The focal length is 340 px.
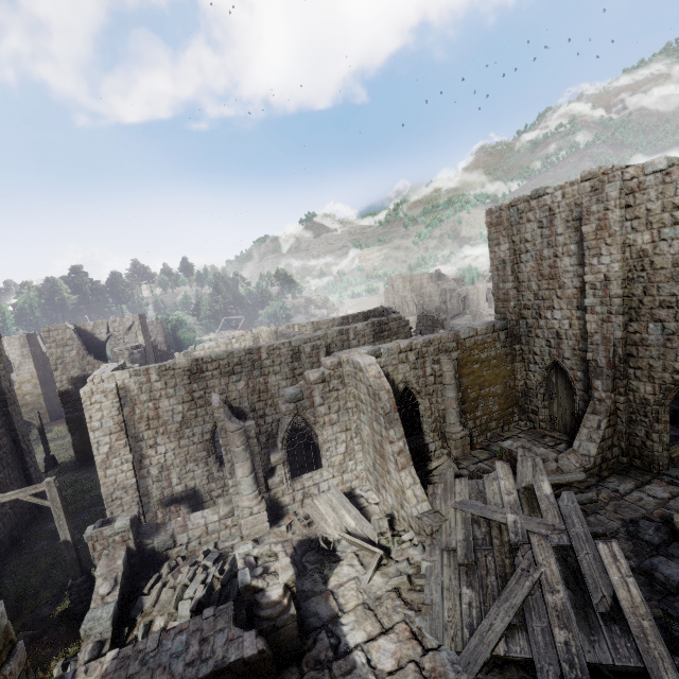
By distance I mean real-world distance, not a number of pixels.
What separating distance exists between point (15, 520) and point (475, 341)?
24707mm

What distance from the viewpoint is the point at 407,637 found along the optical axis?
859 centimetres

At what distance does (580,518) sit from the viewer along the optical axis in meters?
9.41

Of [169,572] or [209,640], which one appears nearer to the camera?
[209,640]

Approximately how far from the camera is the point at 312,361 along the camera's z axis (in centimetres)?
1795

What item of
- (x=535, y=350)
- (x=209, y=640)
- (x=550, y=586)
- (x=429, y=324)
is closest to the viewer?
(x=209, y=640)

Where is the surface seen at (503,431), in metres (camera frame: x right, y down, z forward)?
(8.95, 5.01, 18.55)

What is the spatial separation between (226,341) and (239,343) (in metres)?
0.95

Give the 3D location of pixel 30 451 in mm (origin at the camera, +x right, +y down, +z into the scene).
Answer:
(-17564, 6357, 19281)

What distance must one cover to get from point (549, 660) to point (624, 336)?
11500 mm

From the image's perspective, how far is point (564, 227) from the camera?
14.9 metres

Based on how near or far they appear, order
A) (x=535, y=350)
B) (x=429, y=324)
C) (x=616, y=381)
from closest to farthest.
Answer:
(x=616, y=381)
(x=535, y=350)
(x=429, y=324)

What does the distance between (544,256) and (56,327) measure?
104 ft

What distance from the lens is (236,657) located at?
292 inches

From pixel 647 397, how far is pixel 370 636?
13203mm

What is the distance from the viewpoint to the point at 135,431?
1512 cm

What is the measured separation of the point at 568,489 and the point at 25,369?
52675 millimetres

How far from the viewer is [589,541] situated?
885 centimetres

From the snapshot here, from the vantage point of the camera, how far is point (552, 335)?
1645 centimetres

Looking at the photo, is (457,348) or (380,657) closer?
(380,657)

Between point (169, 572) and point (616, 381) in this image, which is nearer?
point (169, 572)

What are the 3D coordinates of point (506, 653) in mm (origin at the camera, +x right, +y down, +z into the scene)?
(3780, 7092, 7680)

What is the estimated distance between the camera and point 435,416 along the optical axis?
16719 millimetres
